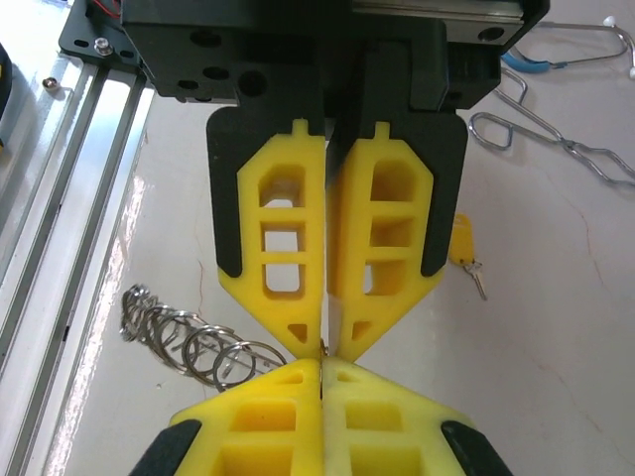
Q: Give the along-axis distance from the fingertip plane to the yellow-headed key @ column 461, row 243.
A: 22.7 cm.
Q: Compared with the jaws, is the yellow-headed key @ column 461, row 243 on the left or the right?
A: Right.
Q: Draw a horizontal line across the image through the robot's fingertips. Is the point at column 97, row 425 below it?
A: Yes.
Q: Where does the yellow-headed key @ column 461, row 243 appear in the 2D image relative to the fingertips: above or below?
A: Above.
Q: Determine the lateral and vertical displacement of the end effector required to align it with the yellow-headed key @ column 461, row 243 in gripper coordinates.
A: Right by 12.1 cm, down by 8.1 cm.
